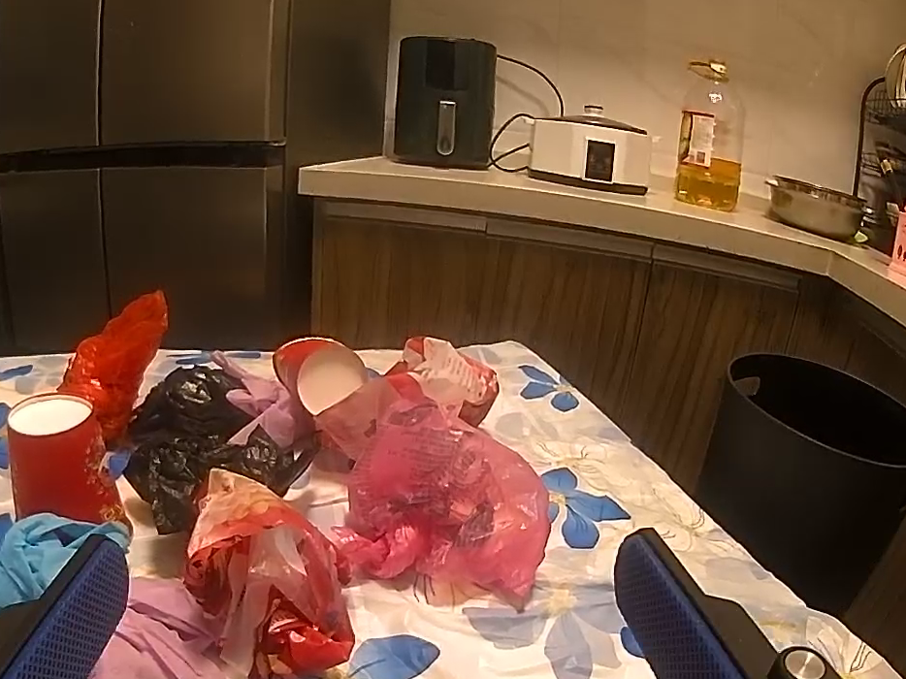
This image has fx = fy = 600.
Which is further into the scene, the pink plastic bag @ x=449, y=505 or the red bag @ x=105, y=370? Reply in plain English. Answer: Between the pink plastic bag @ x=449, y=505 and the red bag @ x=105, y=370, the one lying at greater depth is the red bag.
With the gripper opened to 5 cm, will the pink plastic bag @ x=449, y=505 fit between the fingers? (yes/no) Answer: No.
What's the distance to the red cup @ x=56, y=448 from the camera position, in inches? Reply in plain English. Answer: The camera sees the red cup @ x=56, y=448 at a depth of 11.2 in.
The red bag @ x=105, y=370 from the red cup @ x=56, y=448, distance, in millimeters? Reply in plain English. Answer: The real-world distance between the red bag @ x=105, y=370 and the red cup @ x=56, y=448 is approximately 126 mm.
